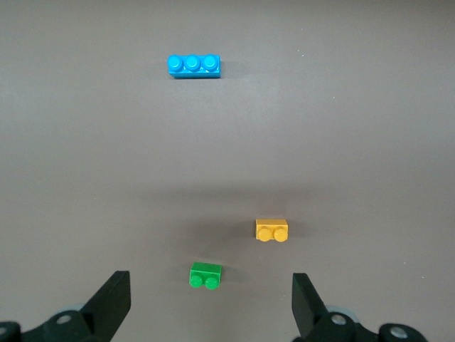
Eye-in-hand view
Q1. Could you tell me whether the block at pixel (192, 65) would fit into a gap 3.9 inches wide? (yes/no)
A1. Yes.

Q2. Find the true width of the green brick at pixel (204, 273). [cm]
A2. roughly 4.4 centimeters

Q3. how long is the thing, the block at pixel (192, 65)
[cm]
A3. It's 9.4 centimeters long.

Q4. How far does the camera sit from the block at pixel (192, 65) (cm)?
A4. That's 49.2 centimeters.

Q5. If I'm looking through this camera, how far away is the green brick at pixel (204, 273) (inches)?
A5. The camera is 22.2 inches from the green brick at pixel (204, 273).

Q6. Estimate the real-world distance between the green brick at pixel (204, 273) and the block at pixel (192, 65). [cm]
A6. I get 40.4 centimeters.

